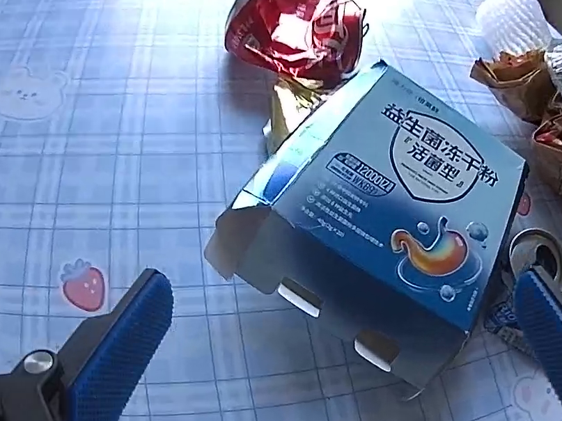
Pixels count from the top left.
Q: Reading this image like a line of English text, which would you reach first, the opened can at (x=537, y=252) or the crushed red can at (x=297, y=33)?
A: The crushed red can.
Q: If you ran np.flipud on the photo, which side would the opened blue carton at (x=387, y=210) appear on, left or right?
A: Right.
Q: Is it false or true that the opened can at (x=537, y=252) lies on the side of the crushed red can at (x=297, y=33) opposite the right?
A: False.
